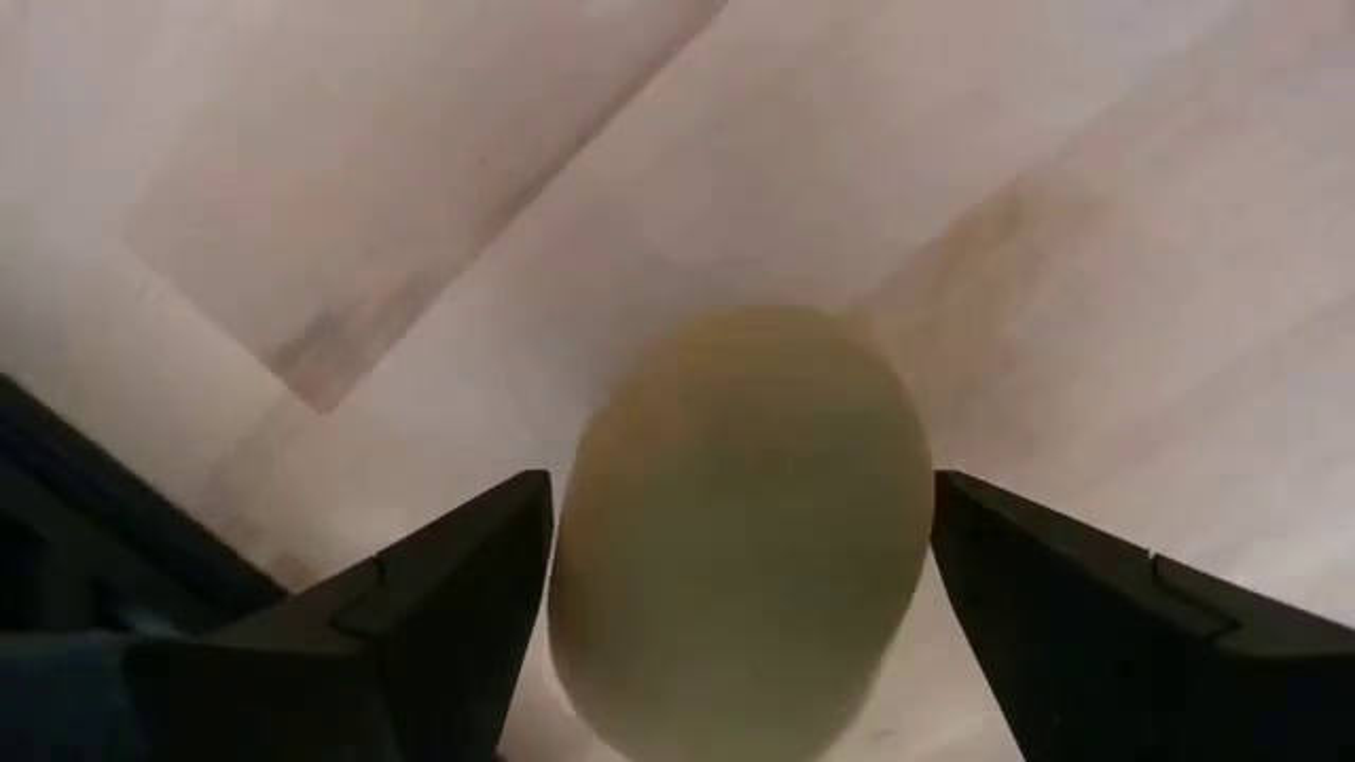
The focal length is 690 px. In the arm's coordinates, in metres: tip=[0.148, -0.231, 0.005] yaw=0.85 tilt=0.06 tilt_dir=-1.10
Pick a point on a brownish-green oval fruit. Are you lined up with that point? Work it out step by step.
Brownish-green oval fruit: pixel (742, 519)
Going straight down, the gripper lands at: (746, 507)
Error right in the picture ≈ -0.002 m
Error up in the picture ≈ 0.010 m
Picture right, in the arm's axes = (cos(yaw), sin(yaw)) = (cos(0.85), sin(0.85)) = (0.660, 0.751)
Picture up, in the arm's axes = (-sin(yaw), cos(yaw)) = (-0.751, 0.660)
Move = error right · picture right + error up · picture up = -0.002 · (0.660, 0.751) + 0.010 · (-0.751, 0.660) = (-0.009, 0.005) m
New position = tip + move = (0.148, -0.231) + (-0.009, 0.005) = (0.139, -0.226) m
Distance to move = √((-0.009)² + 0.005²) = 0.010 m
Lined up (within 0.02 m)? 0.010 < 0.02, so yes
